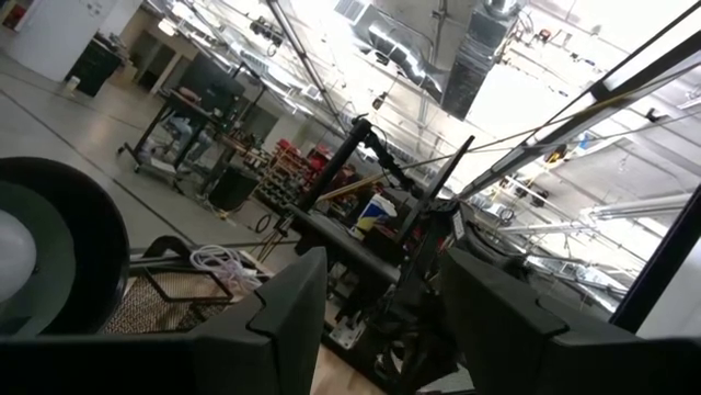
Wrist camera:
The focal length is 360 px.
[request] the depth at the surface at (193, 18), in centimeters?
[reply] 461.3 cm.
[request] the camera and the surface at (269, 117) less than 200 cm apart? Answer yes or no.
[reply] No.
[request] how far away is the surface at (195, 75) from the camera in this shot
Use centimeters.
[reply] 394.6 cm.
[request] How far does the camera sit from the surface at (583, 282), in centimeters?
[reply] 432.9 cm.
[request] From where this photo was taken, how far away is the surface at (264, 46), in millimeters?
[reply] 4660 mm.
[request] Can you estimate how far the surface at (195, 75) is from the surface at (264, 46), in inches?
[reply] 44.2 in.
